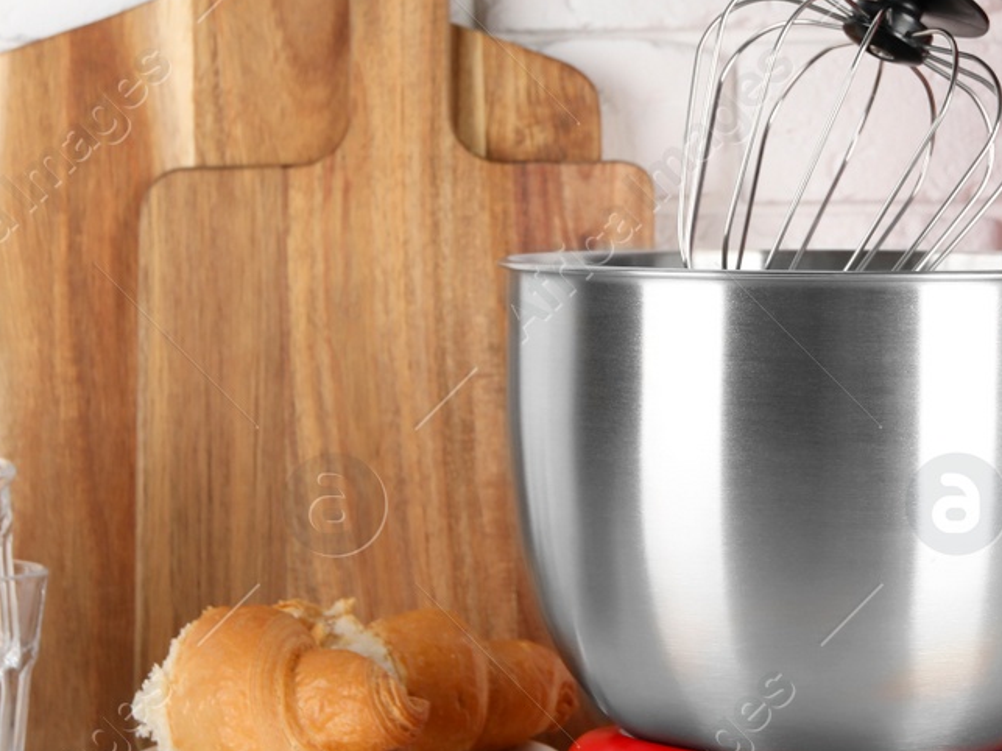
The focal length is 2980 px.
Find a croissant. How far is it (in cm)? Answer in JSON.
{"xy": [273, 705], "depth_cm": 109.5}
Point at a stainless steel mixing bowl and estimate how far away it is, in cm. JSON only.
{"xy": [837, 493], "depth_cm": 96.8}
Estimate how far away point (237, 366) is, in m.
1.245
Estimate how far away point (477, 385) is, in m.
1.249
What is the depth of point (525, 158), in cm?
127.5
